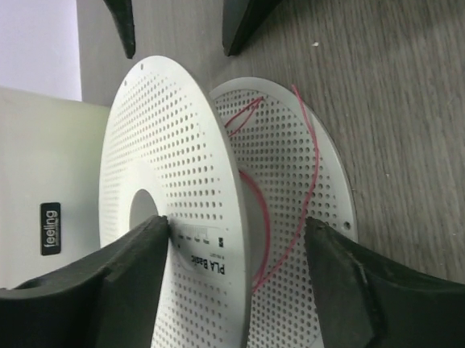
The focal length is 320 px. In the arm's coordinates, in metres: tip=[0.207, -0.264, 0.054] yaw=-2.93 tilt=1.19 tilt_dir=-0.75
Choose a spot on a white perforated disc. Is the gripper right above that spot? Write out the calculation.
White perforated disc: at (273, 147)
Where the gripper would land: (237, 224)
Gap right in the image ≈ -0.020 m (measured parallel to the ground, though from here the point appears right of the landing spot)
Gap up in the image ≈ 0.041 m
Image right, in the arm's axes = (cos(yaw), sin(yaw)) = (cos(-2.93), sin(-2.93)) = (-0.978, -0.210)
Image up, in the arm's axes = (-sin(yaw), cos(yaw)) = (0.210, -0.978)
Move = gap right × image right + gap up × image up = -0.020 × (-0.978, -0.210) + 0.041 × (0.210, -0.978) = (0.028, -0.036) m
New position = tip + move = (0.207, -0.264) + (0.028, -0.036) = (0.235, -0.300) m
Distance to move = √(0.028² + (-0.036)²) = 0.046 m
Lined up (within 0.02 m)? 0.046 ≥ 0.02, so no
